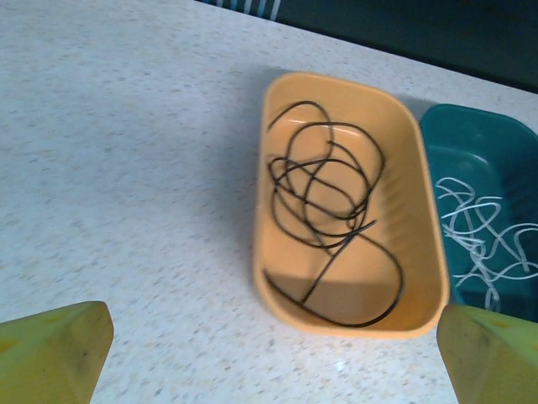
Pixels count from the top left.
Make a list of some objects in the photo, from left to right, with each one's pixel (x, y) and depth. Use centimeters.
1. black cord: [292, 181]; 34.4 cm
2. orange plastic tray: [390, 280]; 32.0 cm
3. white string: [479, 213]; 38.2 cm
4. green plastic tray: [495, 154]; 40.7 cm

